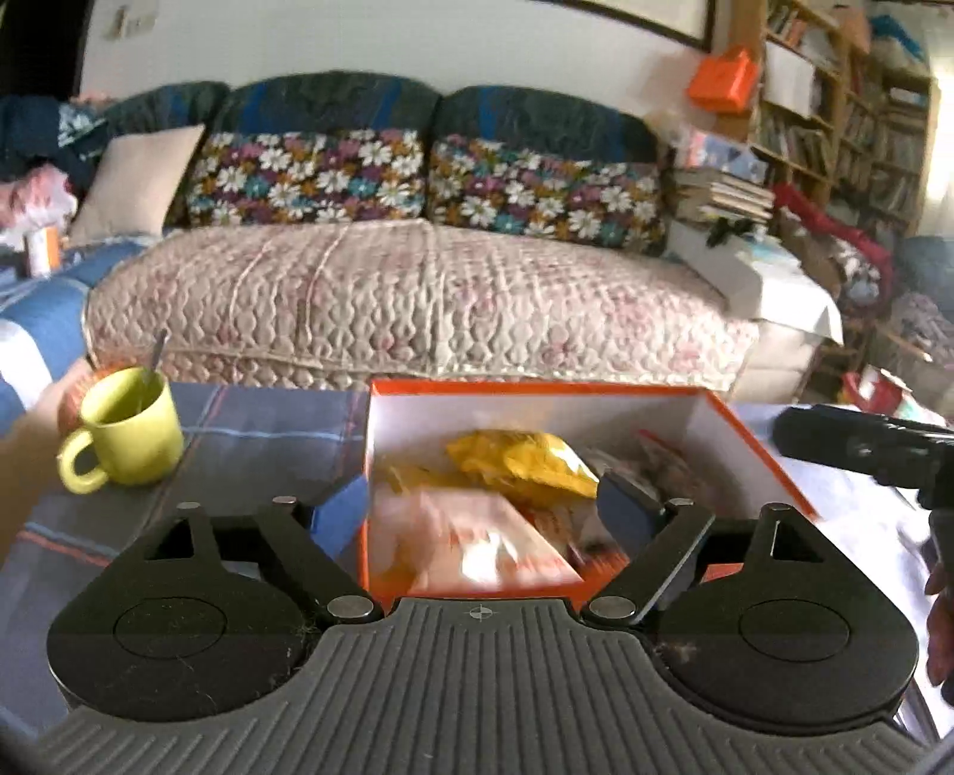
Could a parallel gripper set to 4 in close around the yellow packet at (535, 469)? yes
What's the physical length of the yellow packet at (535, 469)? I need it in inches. 3.5 in, roughly.
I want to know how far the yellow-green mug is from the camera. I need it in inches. Its depth is about 10.4 in.
